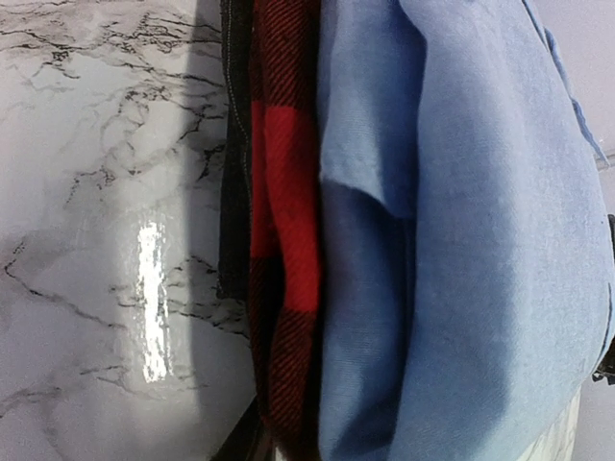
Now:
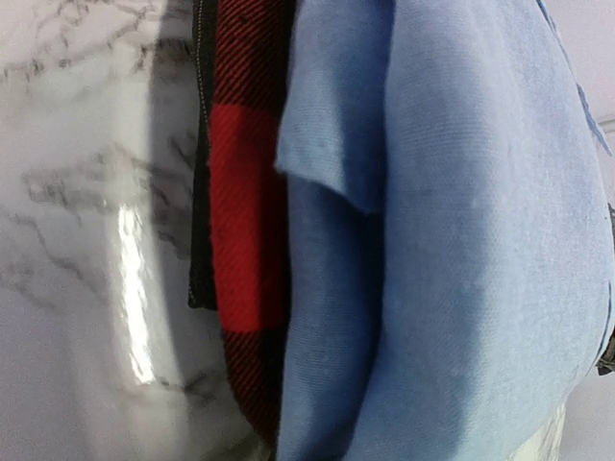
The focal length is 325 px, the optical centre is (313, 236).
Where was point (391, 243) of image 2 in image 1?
moved
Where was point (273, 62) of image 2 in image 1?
moved
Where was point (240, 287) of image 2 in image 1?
moved
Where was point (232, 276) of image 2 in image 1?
moved
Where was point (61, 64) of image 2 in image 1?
[131, 173]
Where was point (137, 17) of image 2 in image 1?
[197, 117]
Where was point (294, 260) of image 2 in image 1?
moved
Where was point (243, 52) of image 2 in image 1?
moved
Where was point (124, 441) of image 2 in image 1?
out of view
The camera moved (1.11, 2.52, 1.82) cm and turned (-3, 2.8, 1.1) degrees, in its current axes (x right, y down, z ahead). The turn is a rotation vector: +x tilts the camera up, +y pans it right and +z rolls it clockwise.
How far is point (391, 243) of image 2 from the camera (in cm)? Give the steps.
Same point in image 1: it moved, so can't triangulate
Depth by eye ≈ 5.2 cm
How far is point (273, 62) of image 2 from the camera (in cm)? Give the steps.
Same point in image 1: it moved, so can't triangulate
Depth by eye ≈ 5.8 cm
